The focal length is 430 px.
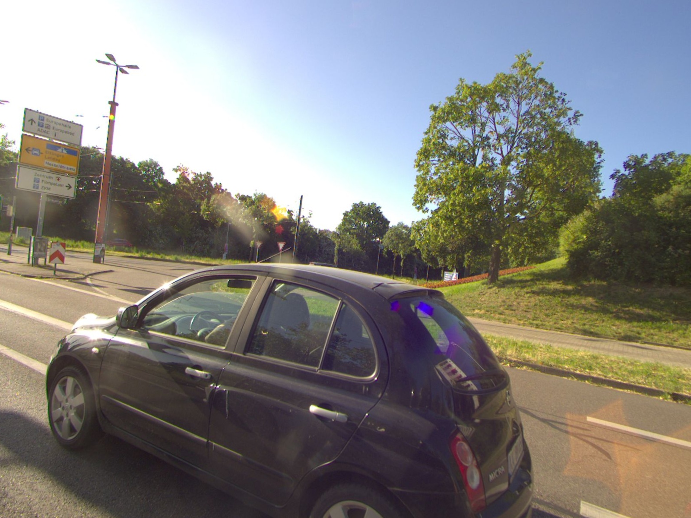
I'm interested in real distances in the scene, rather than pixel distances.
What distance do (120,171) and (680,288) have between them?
65.8m

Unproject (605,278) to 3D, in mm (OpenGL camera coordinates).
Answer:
(12035, -890, -20042)

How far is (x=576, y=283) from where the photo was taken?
20.4 meters

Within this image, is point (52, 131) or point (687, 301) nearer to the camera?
point (687, 301)

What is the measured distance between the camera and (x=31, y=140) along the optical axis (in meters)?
17.6

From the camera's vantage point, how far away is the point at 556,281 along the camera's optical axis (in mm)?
21413

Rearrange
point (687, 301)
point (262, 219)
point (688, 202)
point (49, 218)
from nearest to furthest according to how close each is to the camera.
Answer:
point (687, 301) → point (688, 202) → point (262, 219) → point (49, 218)

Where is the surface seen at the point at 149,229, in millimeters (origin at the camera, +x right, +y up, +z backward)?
(-31461, 4463, -67533)

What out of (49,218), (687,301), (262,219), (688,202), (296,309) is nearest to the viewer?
(296,309)

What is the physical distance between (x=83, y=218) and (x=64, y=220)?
2.31 metres

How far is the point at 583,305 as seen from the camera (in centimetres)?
1797

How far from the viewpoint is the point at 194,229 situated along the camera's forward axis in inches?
2830

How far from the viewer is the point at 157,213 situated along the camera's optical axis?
235 feet

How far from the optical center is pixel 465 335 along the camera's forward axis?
246 centimetres

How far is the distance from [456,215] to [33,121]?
1846 centimetres

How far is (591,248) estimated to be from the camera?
20.9 m

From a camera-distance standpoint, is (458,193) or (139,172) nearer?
(458,193)

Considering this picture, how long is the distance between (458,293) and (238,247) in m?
57.2

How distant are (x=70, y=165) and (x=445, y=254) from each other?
98.8ft

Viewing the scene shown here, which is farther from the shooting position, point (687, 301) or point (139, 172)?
point (139, 172)

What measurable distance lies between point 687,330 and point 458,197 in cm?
930

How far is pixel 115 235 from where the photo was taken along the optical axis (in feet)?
218

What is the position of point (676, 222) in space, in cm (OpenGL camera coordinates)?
(1454, 155, -1917)
